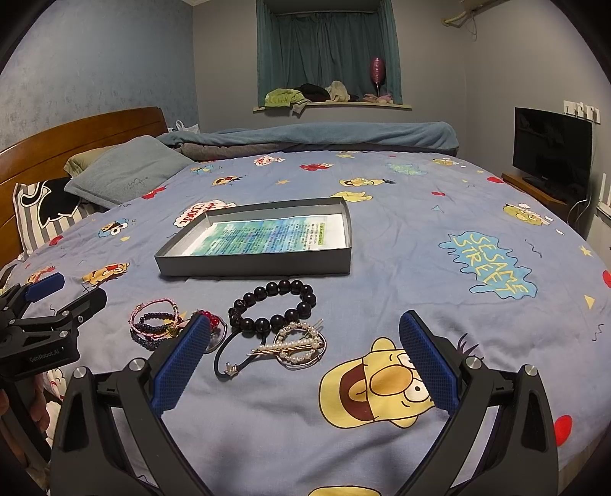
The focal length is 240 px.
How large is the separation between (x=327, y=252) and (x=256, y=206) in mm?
241

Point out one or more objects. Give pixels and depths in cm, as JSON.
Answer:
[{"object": "gray box", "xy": [256, 263], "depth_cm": 29.3}]

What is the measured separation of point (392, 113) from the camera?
197.8cm

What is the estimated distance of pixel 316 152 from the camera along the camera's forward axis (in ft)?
3.743

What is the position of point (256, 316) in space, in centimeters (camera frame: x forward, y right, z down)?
(24.1, -4.8, 7.1)

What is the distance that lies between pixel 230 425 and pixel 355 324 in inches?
5.82

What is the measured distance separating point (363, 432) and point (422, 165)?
921 mm

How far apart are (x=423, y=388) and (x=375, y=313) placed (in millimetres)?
89

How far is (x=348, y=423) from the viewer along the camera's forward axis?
0.469ft

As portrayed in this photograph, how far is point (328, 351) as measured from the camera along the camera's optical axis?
19.5 centimetres

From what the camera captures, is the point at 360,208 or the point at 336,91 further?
the point at 336,91

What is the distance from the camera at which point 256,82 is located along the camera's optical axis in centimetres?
195.0

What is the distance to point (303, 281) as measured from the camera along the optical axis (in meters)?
0.284

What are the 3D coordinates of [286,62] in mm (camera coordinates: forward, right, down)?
(2154, -192, -2255)

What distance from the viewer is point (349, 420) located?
0.474ft

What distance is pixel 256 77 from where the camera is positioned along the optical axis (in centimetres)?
191.8

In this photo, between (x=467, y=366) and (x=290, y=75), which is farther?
(x=290, y=75)

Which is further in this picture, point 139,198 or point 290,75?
point 290,75
